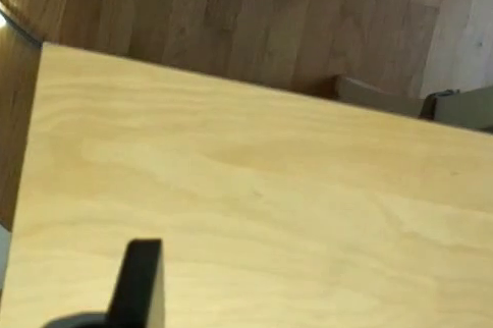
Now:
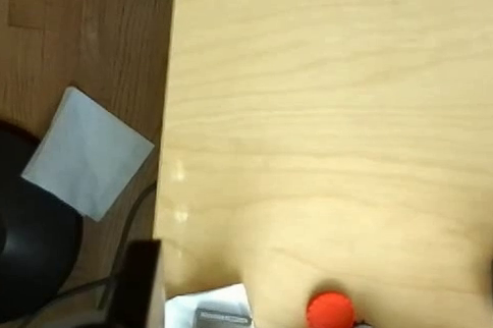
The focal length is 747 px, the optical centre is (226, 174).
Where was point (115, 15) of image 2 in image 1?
[6, 130]
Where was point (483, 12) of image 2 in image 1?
[262, 287]
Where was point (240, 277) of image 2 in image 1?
out of view
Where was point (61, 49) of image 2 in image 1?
out of view
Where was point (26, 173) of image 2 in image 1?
out of view
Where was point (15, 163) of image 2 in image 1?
out of view
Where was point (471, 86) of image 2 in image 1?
out of view
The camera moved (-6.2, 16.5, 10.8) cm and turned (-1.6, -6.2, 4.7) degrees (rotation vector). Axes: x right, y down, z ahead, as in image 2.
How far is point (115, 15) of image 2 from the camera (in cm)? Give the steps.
In image 1: (6, 130)
Lens distortion: small
Corrected for the turn = (6, 130) rotated by (1.6, 6.2, -4.7) degrees = (87, 125)
Disparity in y = 125 - 15 = 110 px
Pixels from centre = 125 - 174 = -49 px
Depth = (focal length * move down - pixels from centre * move ahead) / disparity = (747 * 16.5 - (-49) * 10.8) / 110 = (12325.5 - (-529.2)) / 110 = 12854.7 / 110 = 116.9 cm
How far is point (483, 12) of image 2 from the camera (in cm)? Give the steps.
In image 1: (262, 287)
Lens distortion: small
Corrected for the turn = (262, 287) rotated by (1.6, 6.2, -4.7) degrees = (352, 260)
Disparity in y = 260 - 12 = 248 px
Pixels from centre = 260 - 174 = 86 px
Depth = (focal length * move down - pixels from centre * move ahead) / disparity = (747 * 16.5 - 86 * 10.8) / 248 = (12325.5 - 928.8) / 248 = 11396.7 / 248 = 46.0 cm
